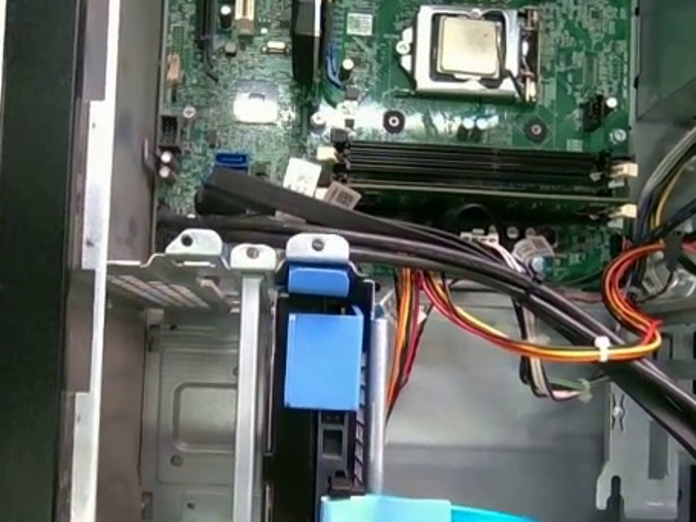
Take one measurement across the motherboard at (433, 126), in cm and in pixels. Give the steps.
Physical size ≈ 24.6 cm
Endpoints: (159, 126), (629, 126)
Apparent size = 629 - 159 = 470 px
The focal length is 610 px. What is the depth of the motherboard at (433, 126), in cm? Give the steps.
Distance from the camera = focal length × physical size / apparent size = 610 × 24.6 / 470 = 31.9 cm
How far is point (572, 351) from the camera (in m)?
0.23
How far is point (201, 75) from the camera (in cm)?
31.1
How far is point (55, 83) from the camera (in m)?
0.15
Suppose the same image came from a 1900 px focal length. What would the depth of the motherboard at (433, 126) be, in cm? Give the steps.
Distance from the camera = focal length × physical size / apparent size = 1900 × 24.6 / 470 = 99.4 cm
